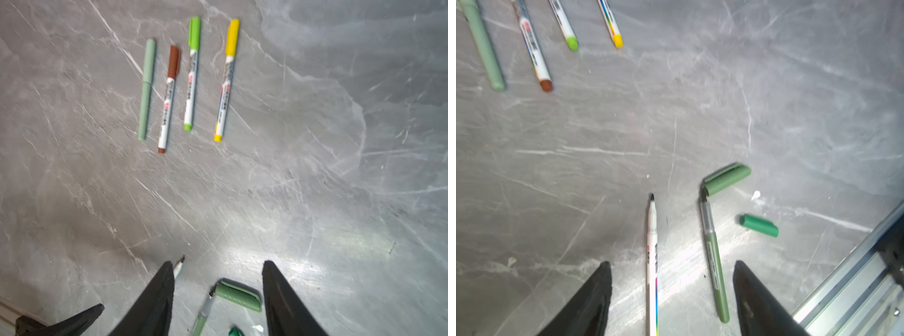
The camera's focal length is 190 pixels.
the pale cap at (726,178) observed depth (centimetres):
20.5
the white pen at (652,262) offset from gripper (L/R) (centimetres):
2.0 left
the white pen at (652,262) forward distance from tips along the approach axis (centimetres):
5.7
the pale cap at (726,178) offset left or right of the fingertips (centimetres):
5.7 right
